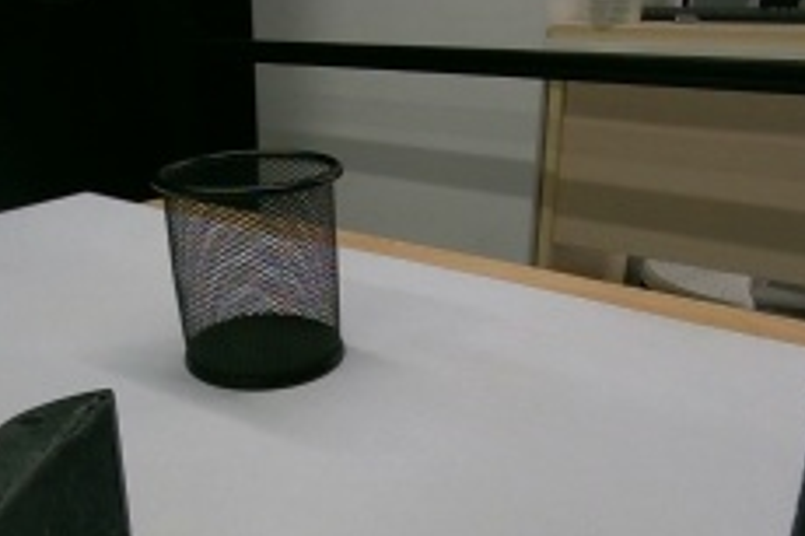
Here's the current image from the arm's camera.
Input: Does the cup located at 250,197 surpass 40 mm in width?
Output: yep
